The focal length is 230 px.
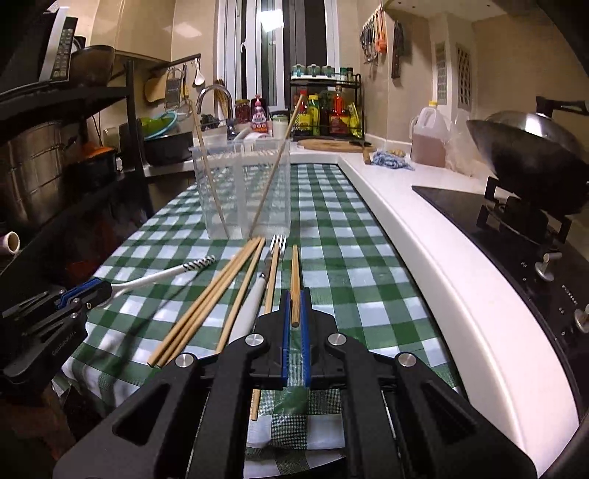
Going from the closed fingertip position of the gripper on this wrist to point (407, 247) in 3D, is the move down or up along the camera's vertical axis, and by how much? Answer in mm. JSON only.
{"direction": "up", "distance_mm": 28}

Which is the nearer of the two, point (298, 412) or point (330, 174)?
point (298, 412)

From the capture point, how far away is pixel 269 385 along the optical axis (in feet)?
0.218

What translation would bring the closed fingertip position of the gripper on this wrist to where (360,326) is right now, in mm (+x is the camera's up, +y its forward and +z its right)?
(-48, 80, 65)

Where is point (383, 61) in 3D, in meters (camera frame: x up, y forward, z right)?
(0.767, 0.680, 0.381)

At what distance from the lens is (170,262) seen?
11.98 inches

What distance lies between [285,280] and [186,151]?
761 mm

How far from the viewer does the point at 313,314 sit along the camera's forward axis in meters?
0.099

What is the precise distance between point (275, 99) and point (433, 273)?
1403 mm

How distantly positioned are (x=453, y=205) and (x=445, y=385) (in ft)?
1.285

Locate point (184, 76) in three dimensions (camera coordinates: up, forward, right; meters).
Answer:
(1.045, 1.020, -0.696)

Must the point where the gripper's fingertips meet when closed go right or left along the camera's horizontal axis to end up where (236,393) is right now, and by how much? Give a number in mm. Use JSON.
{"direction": "left", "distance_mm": 18}

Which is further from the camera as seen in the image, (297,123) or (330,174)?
(297,123)

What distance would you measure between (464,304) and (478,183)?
646 millimetres

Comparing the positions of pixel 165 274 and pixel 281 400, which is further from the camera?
pixel 165 274

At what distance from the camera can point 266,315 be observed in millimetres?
99

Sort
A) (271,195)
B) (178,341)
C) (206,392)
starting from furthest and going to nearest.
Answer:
(271,195), (178,341), (206,392)

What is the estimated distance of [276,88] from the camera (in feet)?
3.882

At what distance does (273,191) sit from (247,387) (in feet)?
0.953

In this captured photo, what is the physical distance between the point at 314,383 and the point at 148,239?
416 mm

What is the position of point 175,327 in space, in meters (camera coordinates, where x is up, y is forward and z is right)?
(-0.088, 0.197, -0.122)

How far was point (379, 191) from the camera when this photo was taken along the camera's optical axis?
0.395 meters

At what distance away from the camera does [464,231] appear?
0.839ft

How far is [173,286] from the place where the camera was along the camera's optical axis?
0.259 m

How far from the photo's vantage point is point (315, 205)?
1.544 feet

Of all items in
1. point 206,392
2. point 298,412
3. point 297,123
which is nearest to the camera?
point 206,392

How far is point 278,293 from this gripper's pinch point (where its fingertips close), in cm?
12.7
